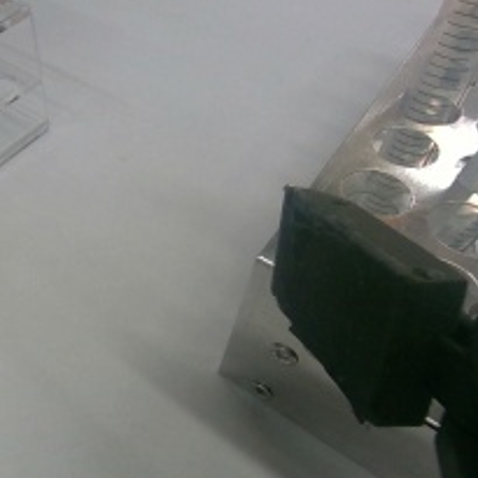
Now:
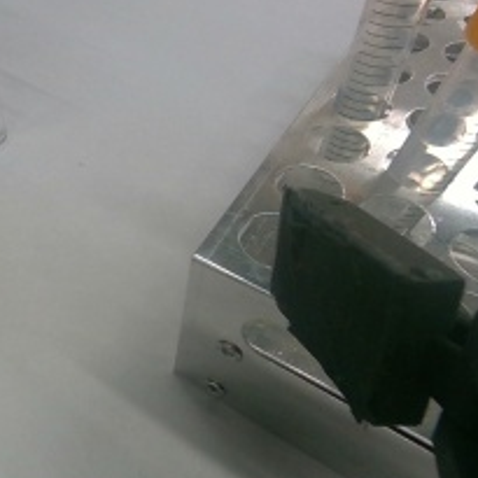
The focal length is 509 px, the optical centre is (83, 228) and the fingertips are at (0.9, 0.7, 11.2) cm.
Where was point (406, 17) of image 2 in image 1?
out of view
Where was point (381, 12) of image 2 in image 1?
[460, 12]
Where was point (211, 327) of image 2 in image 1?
[265, 329]
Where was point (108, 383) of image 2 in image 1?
[152, 381]
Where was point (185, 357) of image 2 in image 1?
[233, 359]
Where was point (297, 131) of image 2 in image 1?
[361, 135]
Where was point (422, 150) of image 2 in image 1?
out of view
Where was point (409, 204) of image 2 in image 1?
out of view
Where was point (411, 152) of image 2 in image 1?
out of view
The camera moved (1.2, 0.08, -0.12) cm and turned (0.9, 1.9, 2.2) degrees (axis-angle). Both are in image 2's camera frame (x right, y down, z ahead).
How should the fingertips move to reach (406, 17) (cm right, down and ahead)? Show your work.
In image 1: out of view, so can't triangulate
Depth ≈ 14.2 cm
Right of the camera = (x - centre x) * depth / focal length = (406 - 83) * 14.2 / 509 = 9.0 cm
Down from the camera = (y - centre y) * depth / focal length = (17 - 228) * 14.2 / 509 = -5.9 cm
Offset = (right, down, depth) - fingertips = (9.0, -5.9, 14.2) - (0.9, 0.7, 11.2) = (8.1, -6.6, 3.0) cm
Between the fingers? no
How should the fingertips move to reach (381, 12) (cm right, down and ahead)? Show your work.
In image 1: (460, 12)
Lens distortion: small
Corrected for the turn = (460, 12) rotated by (-0.9, -1.9, -2.2) degrees = (424, 13)
Shift in x = 424 - 381 = 43 px
Pixels from centre = 424 - 83 = 341 px
Depth = (focal length * move right - pixels from centre * move ahead) / shift = (509 * 1.2 - 341 * (-0.12)) / 43 = (610.8 - (-40.92)) / 43 = 651.72 / 43 = 15.2 cm
Right of the camera = (x - centre x) * depth / focal length = (381 - 83) * 15.2 / 509 = 8.9 cm
Down from the camera = (y - centre y) * depth / focal length = (12 - 228) * 15.2 / 509 = -6.5 cm
Offset = (right, down, depth) - fingertips = (8.9, -6.5, 15.2) - (0.9, 0.7, 11.2) = (8.0, -7.2, 4.0) cm
Between the fingers? no
